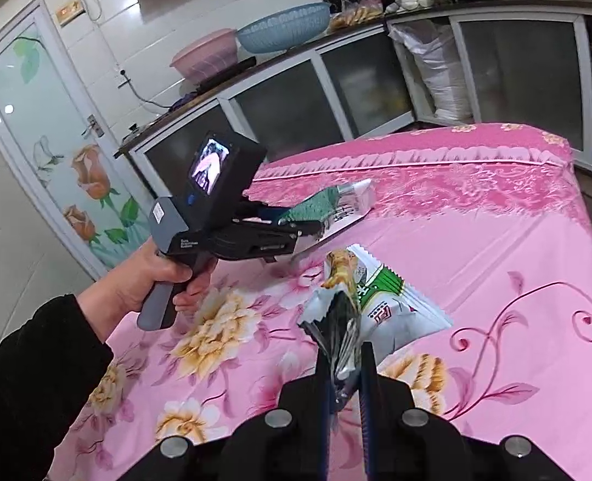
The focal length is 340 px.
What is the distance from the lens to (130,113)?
173.0 cm

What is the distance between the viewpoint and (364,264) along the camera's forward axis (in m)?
0.14

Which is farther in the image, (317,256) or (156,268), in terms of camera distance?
(317,256)

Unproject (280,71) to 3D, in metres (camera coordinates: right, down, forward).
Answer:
(-0.093, -0.770, 1.405)

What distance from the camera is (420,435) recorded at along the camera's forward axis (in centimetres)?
6.4

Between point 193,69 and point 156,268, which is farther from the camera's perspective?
point 193,69

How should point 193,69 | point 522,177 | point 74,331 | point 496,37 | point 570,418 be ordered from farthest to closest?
point 193,69 > point 496,37 > point 522,177 > point 74,331 > point 570,418

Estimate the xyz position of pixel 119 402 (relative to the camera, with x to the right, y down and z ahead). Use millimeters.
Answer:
(-253, 214, 382)

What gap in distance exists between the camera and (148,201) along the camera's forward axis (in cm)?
202.2

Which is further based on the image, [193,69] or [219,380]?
[193,69]

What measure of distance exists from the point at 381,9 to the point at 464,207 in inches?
65.48

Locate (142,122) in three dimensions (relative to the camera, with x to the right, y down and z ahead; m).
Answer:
(-0.927, -0.704, 1.775)

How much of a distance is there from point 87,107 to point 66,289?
1071 mm

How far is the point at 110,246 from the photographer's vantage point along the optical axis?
2.04 meters

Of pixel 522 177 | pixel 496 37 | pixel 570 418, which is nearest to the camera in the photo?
pixel 570 418

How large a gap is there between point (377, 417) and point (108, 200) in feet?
7.41

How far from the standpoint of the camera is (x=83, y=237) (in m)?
1.94

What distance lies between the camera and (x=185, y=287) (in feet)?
1.12

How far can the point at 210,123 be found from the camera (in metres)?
1.41

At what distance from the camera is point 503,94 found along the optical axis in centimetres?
111.0

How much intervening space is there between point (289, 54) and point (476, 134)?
1.16 meters

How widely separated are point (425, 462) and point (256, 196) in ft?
2.07

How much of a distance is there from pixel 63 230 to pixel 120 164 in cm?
59.0
